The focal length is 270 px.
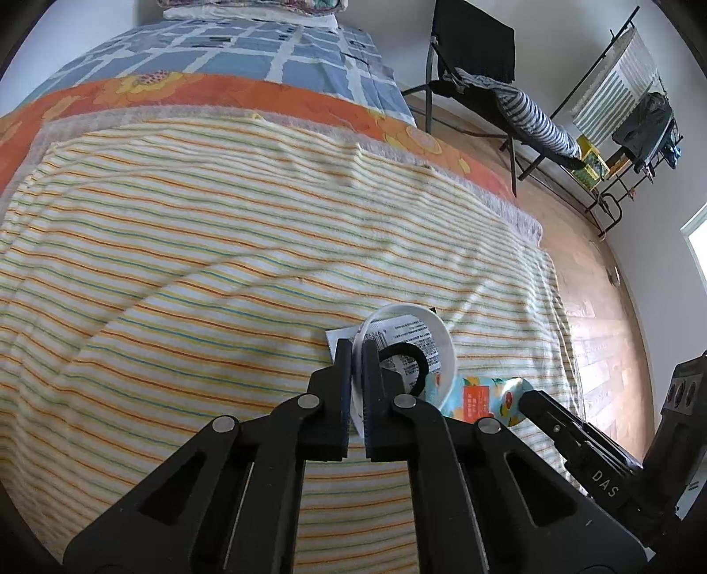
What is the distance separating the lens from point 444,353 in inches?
6.16

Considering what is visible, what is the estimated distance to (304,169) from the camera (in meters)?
0.19

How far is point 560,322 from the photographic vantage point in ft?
0.85

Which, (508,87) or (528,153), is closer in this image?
(508,87)

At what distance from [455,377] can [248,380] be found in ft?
0.37

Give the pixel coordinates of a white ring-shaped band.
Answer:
(435, 329)

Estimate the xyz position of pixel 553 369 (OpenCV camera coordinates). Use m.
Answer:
(0.202, 0.092, 0.212)

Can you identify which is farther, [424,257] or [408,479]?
[424,257]

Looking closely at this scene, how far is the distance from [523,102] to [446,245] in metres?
0.69

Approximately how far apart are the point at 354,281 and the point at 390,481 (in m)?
0.12

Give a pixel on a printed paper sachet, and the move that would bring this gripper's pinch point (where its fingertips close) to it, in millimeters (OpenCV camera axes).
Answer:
(409,338), offset (33, 1, 27)

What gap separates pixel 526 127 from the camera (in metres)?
0.60

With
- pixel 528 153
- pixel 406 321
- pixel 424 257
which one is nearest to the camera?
pixel 406 321

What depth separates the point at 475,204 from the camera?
0.894 ft

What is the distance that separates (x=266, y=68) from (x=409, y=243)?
1.365 ft

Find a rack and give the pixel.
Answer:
(598, 63)

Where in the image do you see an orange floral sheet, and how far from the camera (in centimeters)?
(221, 88), 23.7 centimeters

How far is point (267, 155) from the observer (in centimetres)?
18.5

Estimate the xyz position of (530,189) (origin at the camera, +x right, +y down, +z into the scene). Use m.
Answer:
(1.057, -0.537, 1.332)

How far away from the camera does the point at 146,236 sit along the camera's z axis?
12.2cm

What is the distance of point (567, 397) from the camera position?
0.20 meters
